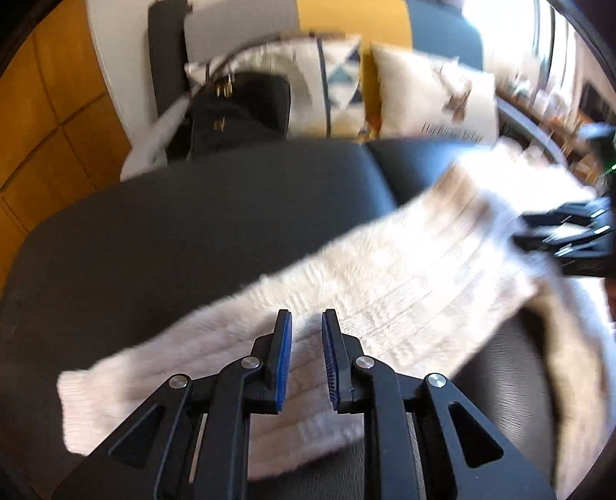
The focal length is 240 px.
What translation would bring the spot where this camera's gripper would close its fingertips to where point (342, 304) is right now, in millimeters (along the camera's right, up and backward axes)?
(25, 6, -13)

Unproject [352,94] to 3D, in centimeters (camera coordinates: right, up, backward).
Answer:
(13.7, 46.3, -54.4)

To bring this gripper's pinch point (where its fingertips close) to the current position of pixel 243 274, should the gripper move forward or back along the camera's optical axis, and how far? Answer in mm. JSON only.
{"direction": "forward", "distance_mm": 54}

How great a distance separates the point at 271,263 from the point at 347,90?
1.989 feet

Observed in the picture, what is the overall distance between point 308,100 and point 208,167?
440 mm

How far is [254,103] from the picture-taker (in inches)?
19.23

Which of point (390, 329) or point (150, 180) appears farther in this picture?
point (150, 180)

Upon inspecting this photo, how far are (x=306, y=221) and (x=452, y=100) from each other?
71.6cm

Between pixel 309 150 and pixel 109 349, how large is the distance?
31.5cm

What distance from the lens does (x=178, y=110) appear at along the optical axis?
1.758 feet

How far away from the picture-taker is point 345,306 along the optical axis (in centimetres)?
14.3

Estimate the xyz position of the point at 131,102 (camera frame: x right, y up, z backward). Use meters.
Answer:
(-0.849, 0.765, -0.744)

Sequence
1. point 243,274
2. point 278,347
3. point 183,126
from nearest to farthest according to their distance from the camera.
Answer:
1. point 278,347
2. point 243,274
3. point 183,126

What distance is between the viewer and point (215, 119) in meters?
0.532

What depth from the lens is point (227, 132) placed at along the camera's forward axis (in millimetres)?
532

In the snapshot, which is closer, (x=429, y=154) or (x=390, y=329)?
(x=390, y=329)

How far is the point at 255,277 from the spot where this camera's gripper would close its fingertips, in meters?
0.066

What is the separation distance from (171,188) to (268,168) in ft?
0.444

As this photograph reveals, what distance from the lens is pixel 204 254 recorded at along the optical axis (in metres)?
0.202

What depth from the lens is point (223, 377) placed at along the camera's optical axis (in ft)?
0.229

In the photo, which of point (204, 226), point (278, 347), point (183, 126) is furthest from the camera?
point (183, 126)

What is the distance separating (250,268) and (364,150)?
20.7cm

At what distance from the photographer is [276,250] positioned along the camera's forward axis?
0.636ft

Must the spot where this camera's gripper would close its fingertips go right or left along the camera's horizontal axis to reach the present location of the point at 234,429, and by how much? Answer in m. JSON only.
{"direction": "left", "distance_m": 0.018}

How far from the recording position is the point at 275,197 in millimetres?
232

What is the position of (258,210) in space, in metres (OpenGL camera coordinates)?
(-0.044, 0.046, -0.224)

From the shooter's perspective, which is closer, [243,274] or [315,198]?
[243,274]
